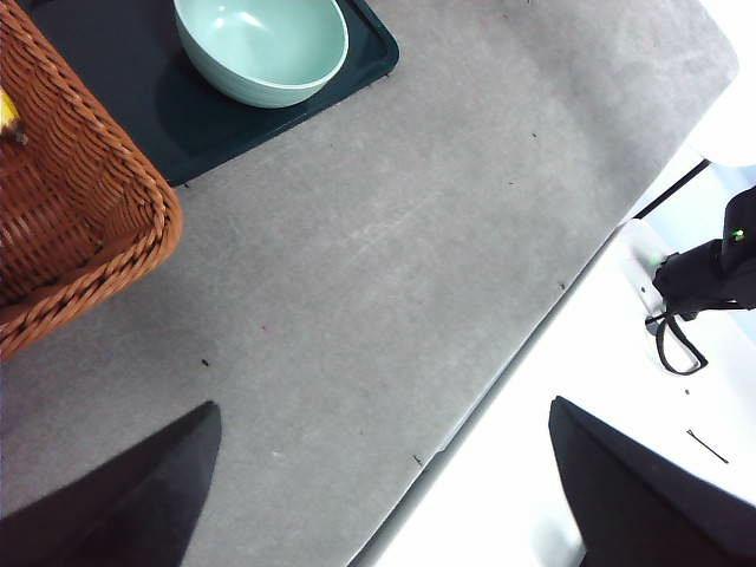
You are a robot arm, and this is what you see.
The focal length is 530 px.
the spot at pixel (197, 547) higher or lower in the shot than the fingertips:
lower
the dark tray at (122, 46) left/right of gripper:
left
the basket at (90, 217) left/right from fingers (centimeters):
17.7 left
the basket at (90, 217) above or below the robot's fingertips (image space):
above
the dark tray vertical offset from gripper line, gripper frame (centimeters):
9.5 up
